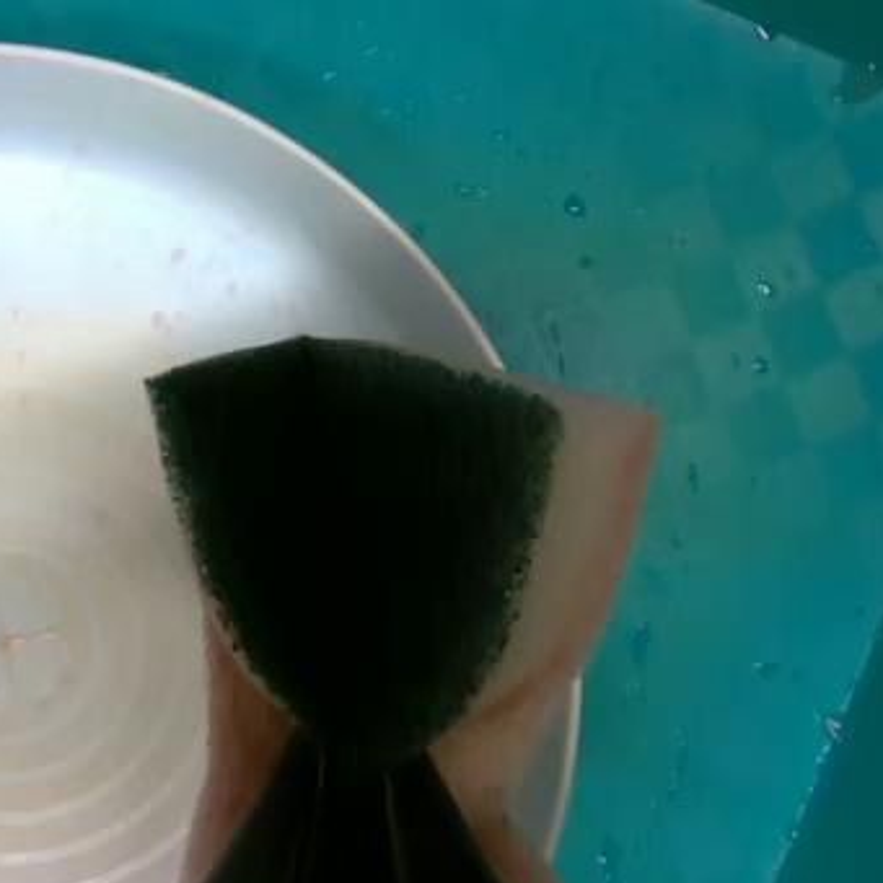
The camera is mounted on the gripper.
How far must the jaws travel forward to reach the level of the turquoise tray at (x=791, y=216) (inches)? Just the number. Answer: 3.2
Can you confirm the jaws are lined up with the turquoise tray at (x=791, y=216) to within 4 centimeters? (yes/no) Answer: no
